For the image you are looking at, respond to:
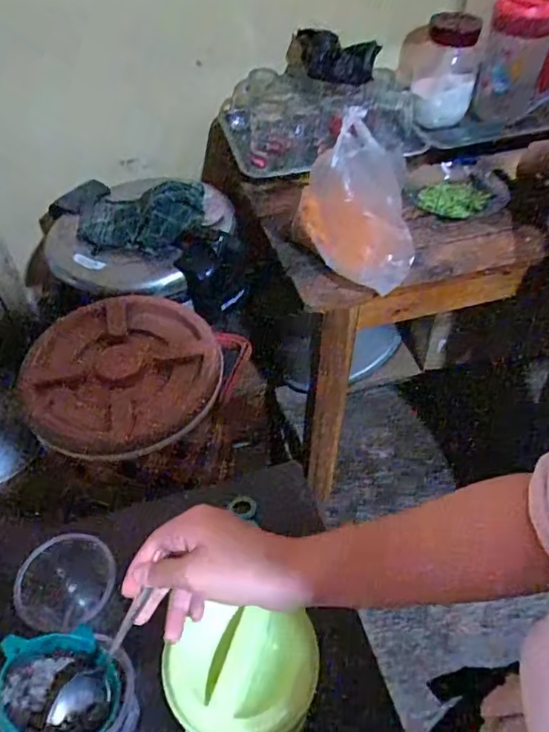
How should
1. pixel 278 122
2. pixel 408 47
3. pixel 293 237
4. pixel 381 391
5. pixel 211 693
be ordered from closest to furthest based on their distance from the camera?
pixel 211 693 < pixel 293 237 < pixel 278 122 < pixel 408 47 < pixel 381 391

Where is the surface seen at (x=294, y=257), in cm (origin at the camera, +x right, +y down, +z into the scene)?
(3.3, -18.1, 98.0)

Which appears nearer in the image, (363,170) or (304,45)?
(363,170)

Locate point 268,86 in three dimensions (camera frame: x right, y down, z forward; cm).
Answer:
(-1.1, -54.0, 112.9)

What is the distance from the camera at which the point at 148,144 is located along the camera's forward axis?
155.6 centimetres

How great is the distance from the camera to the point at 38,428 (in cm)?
73.8

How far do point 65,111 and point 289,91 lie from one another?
631mm

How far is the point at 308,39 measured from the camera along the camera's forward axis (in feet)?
3.825

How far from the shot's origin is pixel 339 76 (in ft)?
3.832

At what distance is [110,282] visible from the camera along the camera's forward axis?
1.079m

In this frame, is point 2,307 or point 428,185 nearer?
point 428,185

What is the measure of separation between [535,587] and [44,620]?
1.347 feet

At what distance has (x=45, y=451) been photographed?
73.8 cm

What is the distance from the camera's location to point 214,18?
101.1cm

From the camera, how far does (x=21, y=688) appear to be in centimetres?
43.0

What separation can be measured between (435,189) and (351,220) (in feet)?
1.246

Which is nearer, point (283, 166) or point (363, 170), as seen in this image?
point (363, 170)

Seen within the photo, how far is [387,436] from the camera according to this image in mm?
1585

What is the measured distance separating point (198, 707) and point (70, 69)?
131.5cm

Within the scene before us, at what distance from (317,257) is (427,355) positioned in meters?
0.576

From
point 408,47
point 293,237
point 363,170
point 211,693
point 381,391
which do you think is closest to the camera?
point 211,693

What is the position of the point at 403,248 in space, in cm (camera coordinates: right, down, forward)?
(19.5, -17.7, 87.8)

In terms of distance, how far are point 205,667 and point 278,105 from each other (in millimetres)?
996
